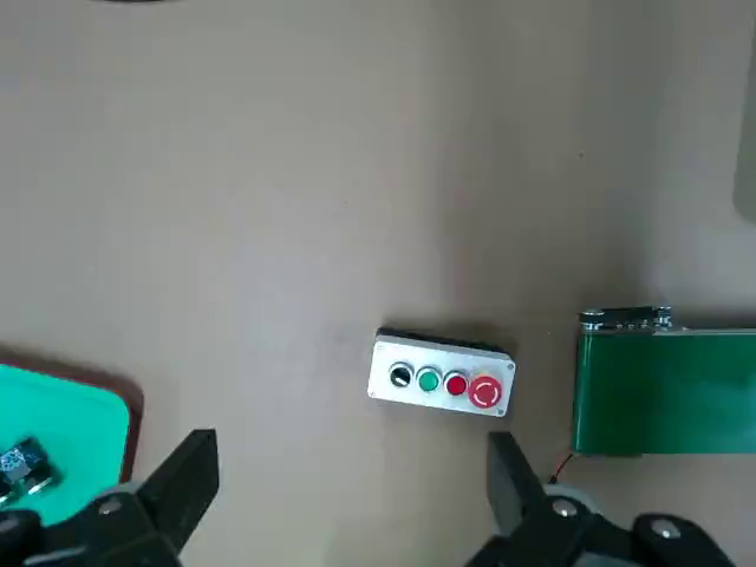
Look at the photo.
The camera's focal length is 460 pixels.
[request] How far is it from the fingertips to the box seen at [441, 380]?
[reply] 0.397m
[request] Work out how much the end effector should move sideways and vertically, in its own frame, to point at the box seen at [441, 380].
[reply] 0.074m to the right / 0.105m down
